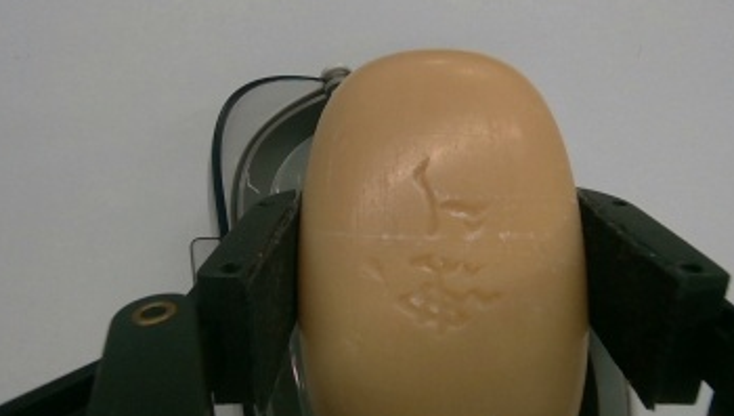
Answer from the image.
[request] Give the pixel coordinates of the tan soap bar.
[reply] [443, 259]
[request] What's the distance to the surface at [447, 244] from the camera position?
[reply] around 2.8 in
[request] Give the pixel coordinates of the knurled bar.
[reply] I don't see the knurled bar anywhere in the frame.
[request] From this vantage point, how far off is the surface at [529, 303]?
[reply] around 2.8 in
